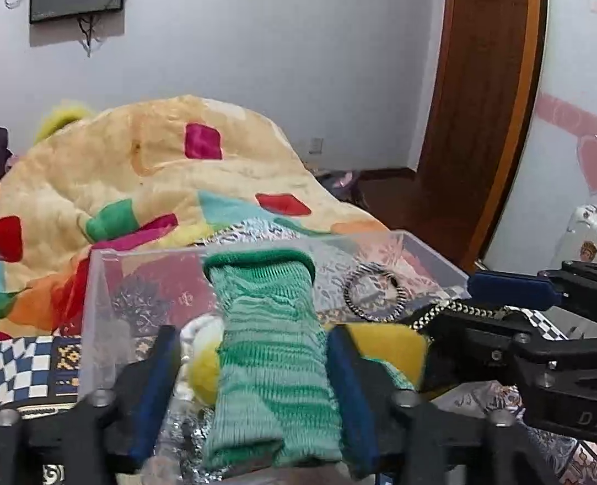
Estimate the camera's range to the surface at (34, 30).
Roughly 835 mm.
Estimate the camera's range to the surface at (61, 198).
Roughly 524 mm.
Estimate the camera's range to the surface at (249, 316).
Roughly 114 mm.
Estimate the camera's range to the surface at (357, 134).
Roughly 2009 mm.
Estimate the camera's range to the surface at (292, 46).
Roughly 1492 mm.
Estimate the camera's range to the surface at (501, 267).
Roughly 1256 mm.
